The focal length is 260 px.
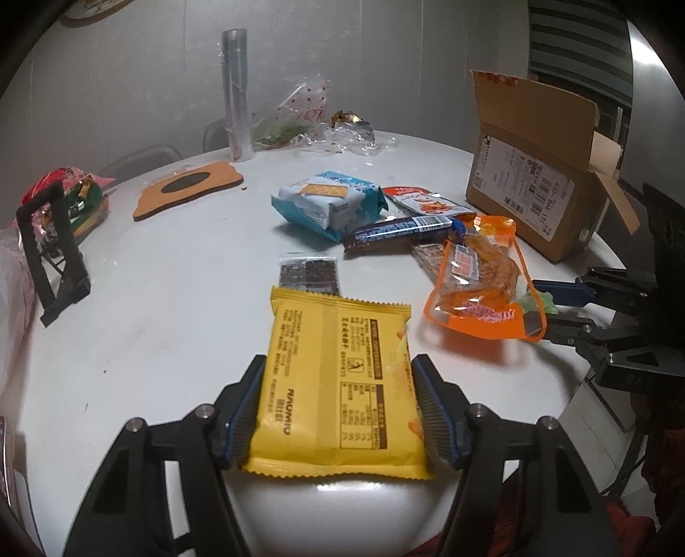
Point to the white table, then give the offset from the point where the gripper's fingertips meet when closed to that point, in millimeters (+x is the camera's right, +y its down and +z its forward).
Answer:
(163, 300), offset (-137, -27, 40)

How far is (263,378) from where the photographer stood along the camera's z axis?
101 millimetres

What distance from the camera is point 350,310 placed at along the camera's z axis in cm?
13.4

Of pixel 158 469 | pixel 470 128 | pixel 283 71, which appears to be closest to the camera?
pixel 158 469

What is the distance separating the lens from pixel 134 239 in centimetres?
24.2

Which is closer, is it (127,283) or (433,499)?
(433,499)

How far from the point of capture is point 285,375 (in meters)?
0.102

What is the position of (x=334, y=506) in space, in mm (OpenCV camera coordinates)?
(-3, 91, 83)

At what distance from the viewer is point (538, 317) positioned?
121 mm

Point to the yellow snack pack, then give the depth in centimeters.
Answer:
(338, 381), 10.3 centimeters

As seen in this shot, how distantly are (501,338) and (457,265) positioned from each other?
0.071 meters

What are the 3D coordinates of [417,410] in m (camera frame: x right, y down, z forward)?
(0.031, 0.049, 0.097)

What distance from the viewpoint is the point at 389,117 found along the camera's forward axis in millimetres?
1117

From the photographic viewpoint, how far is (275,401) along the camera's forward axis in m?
0.092

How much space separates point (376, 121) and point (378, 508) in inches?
54.77

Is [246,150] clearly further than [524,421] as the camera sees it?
Yes

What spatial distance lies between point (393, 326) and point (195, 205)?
0.991 ft

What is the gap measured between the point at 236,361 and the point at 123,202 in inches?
18.38

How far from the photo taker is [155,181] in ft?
1.361
